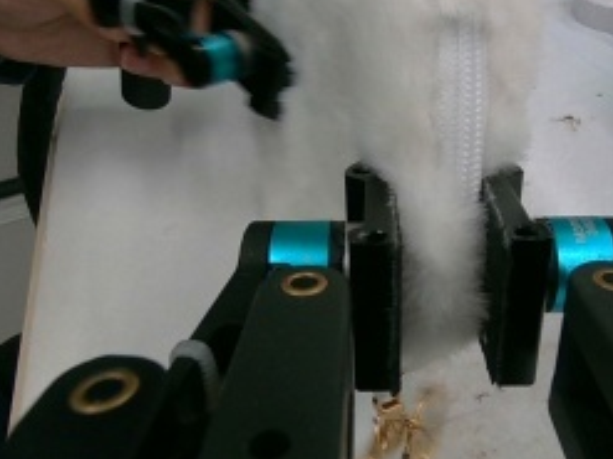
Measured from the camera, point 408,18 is 9.6 cm away.
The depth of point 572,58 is 28.3 cm.
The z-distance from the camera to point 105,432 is 5.5 cm.
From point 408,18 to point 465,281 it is 5.0 cm.
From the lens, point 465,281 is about 10.1 cm away.
